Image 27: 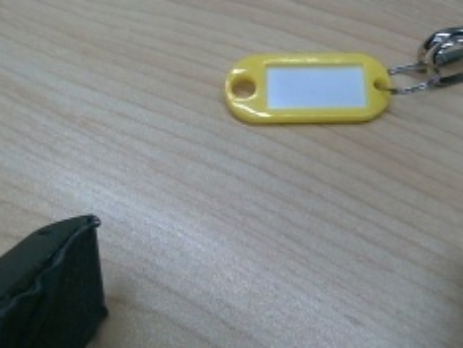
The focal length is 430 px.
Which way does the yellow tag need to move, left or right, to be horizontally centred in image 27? Left
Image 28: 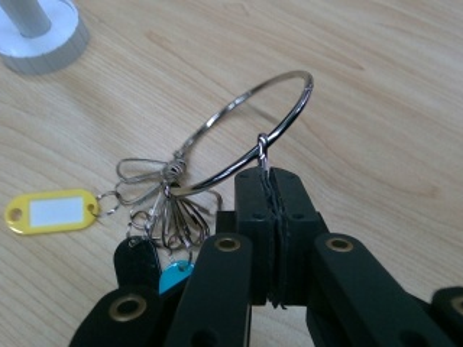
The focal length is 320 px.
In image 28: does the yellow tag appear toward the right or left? Left
